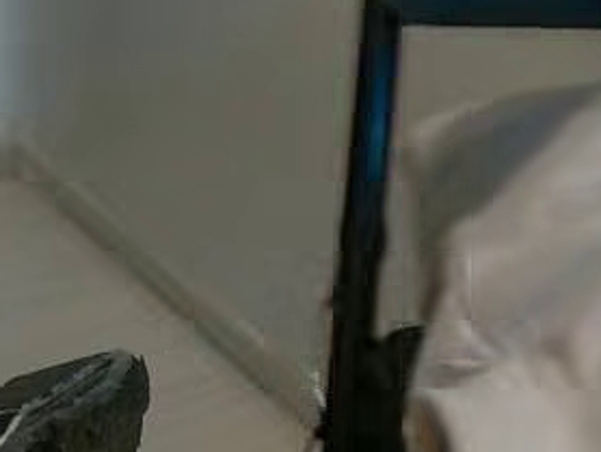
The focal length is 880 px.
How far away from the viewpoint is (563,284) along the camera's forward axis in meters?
0.268

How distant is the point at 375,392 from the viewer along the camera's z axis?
17.02 inches

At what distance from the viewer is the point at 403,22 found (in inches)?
16.44

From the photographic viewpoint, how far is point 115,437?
95 mm

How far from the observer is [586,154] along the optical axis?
0.345 metres

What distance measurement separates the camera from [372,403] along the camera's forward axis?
0.433m

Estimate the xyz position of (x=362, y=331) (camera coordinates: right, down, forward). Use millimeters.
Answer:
(30, 52, 425)

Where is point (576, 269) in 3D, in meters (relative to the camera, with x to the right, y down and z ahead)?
(0.086, 0.014, 0.270)

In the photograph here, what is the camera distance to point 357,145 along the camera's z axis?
0.424 m

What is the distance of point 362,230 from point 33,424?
34.9cm

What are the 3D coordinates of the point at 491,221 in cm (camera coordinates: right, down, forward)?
(7.3, -0.1, 33.3)

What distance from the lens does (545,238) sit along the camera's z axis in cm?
29.6

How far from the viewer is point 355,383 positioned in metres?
0.430

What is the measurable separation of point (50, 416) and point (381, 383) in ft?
1.191
